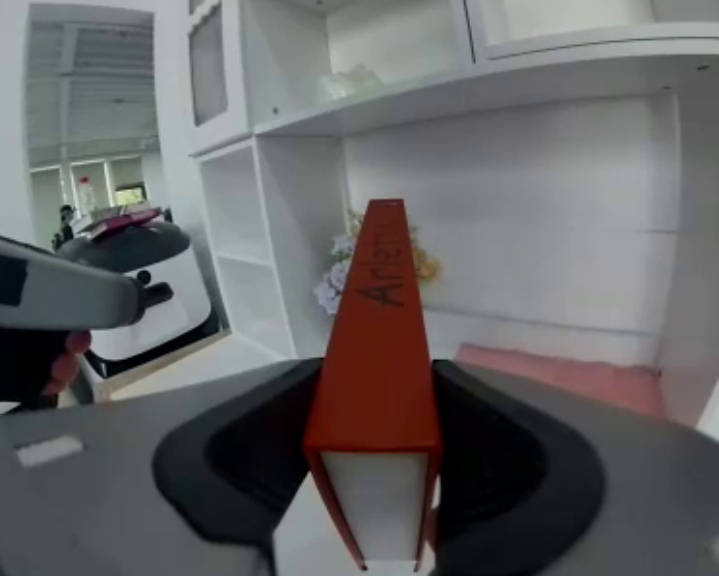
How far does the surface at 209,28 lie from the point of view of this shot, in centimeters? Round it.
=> 45 centimeters
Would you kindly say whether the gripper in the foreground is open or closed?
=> The gripper is closed around an object held between its jaws.
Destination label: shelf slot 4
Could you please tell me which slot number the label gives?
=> Slot 4
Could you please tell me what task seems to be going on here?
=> A book appears to be being moved to or from a white shelving unit.
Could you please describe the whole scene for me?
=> A gripper holds a red-orange book with dark lettering on its spine in front of a white shelving unit. A bunch of artificial-looking flowers and a pink surface can be seen in the unit. To the left, a rounded black and white object has some items stacked on top, and part of another gripper-like tool is visible.
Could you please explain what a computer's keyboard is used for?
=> A keyboard is used to type text and enter commands into a computer.
